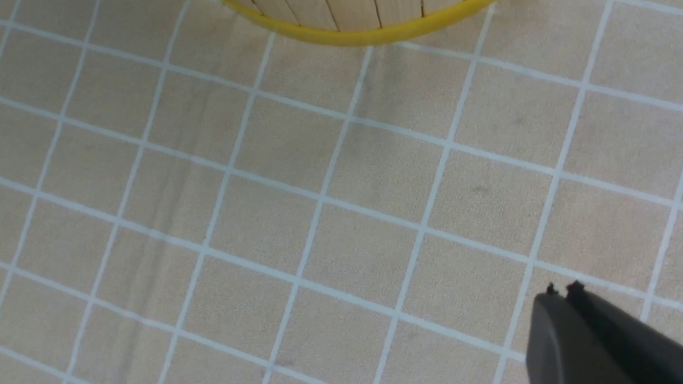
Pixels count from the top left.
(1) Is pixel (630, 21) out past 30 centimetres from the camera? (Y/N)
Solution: N
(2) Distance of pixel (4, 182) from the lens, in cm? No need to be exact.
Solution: ~28 centimetres
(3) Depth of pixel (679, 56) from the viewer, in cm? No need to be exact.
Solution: ~22 centimetres
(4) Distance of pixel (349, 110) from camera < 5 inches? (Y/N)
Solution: N
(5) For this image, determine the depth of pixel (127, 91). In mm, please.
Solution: ~270 millimetres
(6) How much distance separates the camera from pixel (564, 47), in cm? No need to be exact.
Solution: ~23 centimetres
